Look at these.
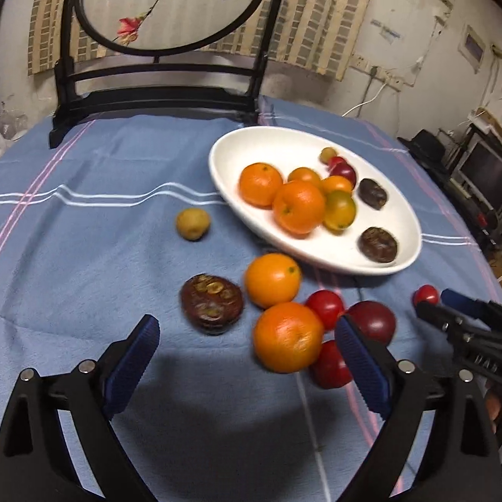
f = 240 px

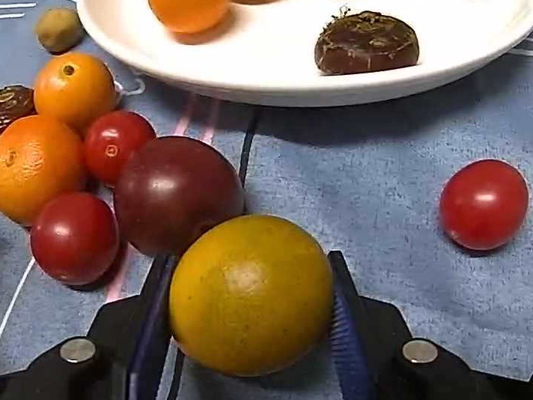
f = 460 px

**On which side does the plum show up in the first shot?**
Right.

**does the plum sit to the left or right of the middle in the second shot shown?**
Left.

